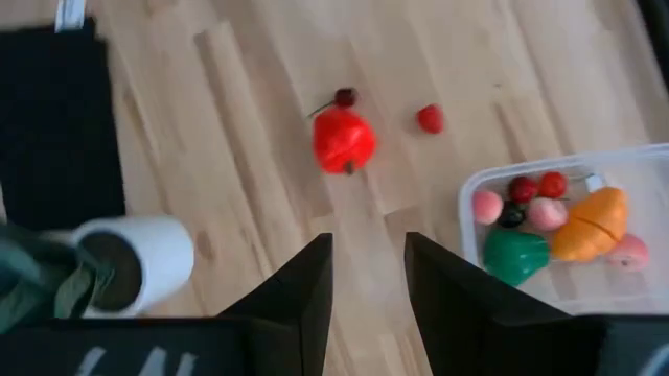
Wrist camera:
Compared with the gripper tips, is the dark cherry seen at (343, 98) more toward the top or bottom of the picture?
top
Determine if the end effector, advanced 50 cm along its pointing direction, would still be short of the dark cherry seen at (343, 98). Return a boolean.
false
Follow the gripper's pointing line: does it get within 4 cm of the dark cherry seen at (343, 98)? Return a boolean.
true
